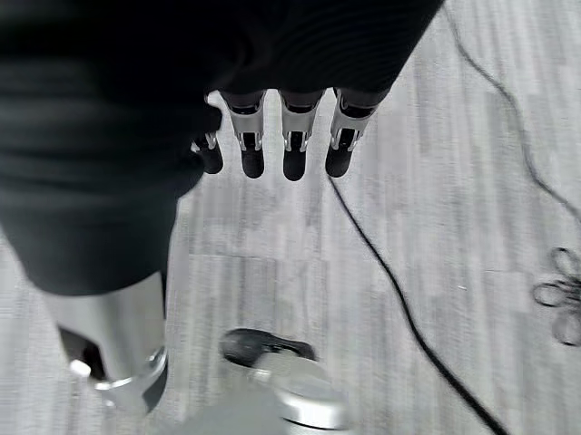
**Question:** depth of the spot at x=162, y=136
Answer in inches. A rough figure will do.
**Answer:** Estimated at 2 in.

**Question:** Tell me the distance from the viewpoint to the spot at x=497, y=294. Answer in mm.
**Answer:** Close to 630 mm.

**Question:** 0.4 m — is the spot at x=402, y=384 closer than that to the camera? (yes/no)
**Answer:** no

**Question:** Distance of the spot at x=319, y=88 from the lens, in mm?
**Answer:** The spot at x=319, y=88 sits about 100 mm away.

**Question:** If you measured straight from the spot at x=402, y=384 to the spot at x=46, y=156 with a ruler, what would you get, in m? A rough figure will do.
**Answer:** roughly 0.71 m

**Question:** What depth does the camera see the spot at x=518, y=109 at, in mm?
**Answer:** The camera is 703 mm from the spot at x=518, y=109.

